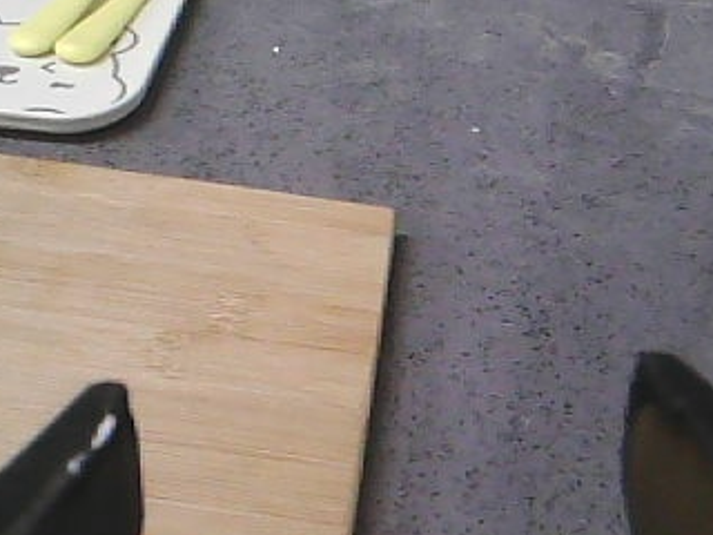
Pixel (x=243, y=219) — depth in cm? 42.4
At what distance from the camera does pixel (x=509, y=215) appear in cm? 47.1
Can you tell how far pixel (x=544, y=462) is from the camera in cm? 36.6
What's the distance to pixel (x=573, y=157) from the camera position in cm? 51.1
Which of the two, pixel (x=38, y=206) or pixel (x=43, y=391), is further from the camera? pixel (x=38, y=206)
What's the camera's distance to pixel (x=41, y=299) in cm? 38.2
